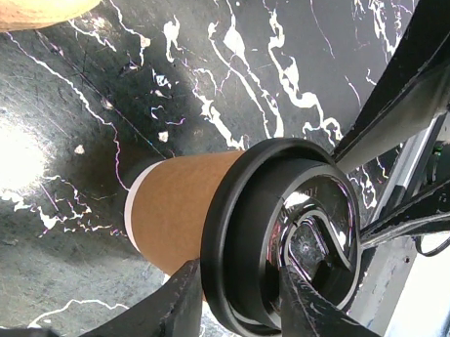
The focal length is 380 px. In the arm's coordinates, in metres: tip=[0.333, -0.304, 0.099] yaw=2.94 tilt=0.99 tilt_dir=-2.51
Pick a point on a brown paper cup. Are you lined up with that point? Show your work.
Brown paper cup: at (169, 199)
Going straight down, the gripper lands at: (242, 272)
Gap right in the image: about -0.004 m
Gap up in the image: about 0.025 m
Image right, in the arm's axes = (cos(yaw), sin(yaw)) = (cos(2.94), sin(2.94)) = (-0.980, 0.200)
Image up, in the arm's axes = (-sin(yaw), cos(yaw)) = (-0.200, -0.980)
Move = gap right * image right + gap up * image up = -0.004 * (-0.980, 0.200) + 0.025 * (-0.200, -0.980) = (-0.001, -0.025) m
Target = tip + move = (0.333, -0.304) + (-0.001, -0.025) = (0.332, -0.329) m
Distance to move = sqrt((-0.001)^2 + (-0.025)^2) = 0.025 m
Lined up (within 0.02 m)? 0.025 >= 0.02, so no
